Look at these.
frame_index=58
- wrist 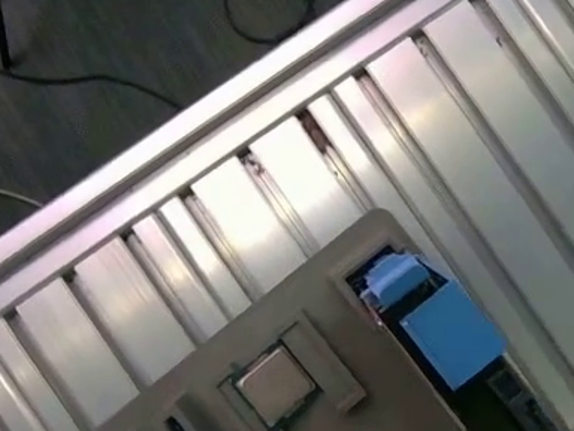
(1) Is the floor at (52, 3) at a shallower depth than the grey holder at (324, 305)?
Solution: No
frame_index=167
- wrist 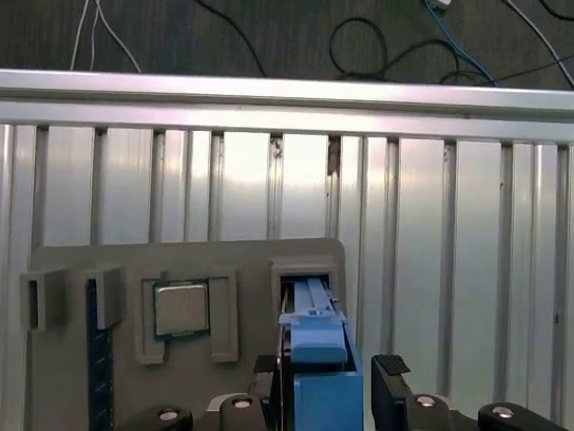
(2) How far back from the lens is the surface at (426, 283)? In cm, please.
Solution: 28
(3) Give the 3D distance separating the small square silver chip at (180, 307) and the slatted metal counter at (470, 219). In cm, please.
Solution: 20
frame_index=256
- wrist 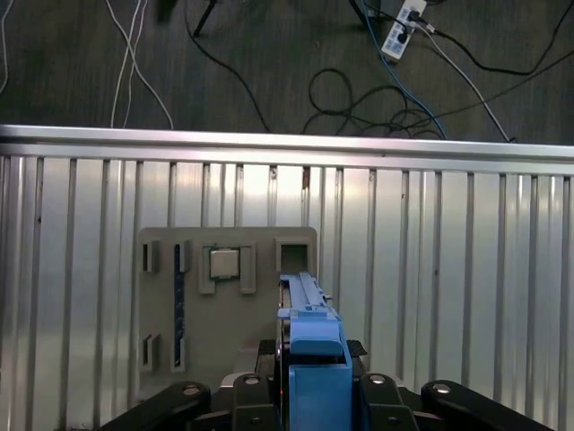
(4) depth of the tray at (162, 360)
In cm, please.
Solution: 41
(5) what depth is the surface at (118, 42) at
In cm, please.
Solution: 128
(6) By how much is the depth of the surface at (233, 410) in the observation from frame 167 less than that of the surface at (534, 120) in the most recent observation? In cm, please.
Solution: 120
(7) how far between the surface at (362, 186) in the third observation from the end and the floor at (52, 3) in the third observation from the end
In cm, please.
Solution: 112
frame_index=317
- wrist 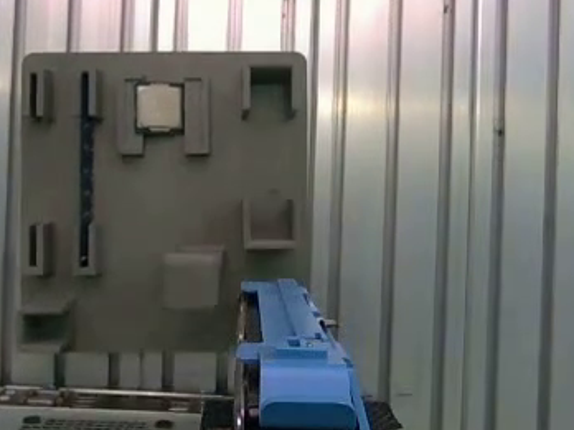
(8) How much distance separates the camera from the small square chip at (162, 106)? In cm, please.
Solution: 46
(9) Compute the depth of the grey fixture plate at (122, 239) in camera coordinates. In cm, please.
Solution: 47
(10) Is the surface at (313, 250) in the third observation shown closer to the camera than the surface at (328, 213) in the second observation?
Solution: No
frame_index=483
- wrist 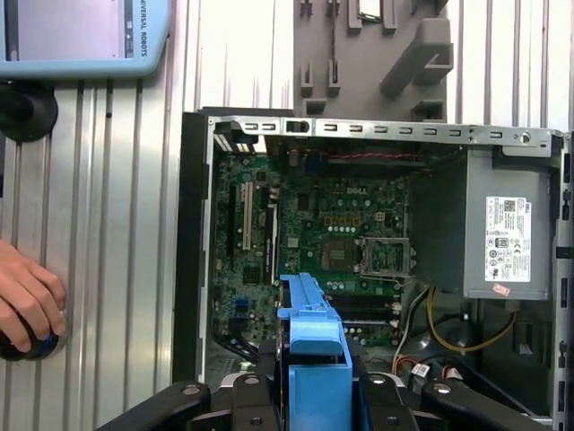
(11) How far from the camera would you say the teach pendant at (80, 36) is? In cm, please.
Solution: 45
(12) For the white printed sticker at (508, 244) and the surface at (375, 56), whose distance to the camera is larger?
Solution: surface at (375, 56)
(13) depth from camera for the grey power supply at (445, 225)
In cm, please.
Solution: 37
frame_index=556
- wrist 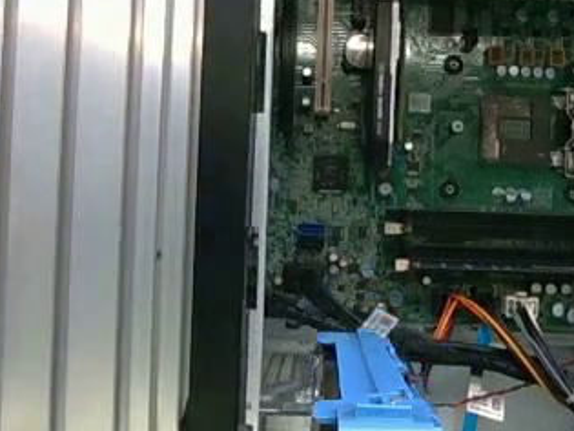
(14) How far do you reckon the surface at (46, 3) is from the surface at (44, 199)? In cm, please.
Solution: 12
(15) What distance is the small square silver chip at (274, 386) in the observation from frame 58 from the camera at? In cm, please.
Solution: 31
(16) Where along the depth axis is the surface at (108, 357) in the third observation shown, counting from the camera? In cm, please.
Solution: 42
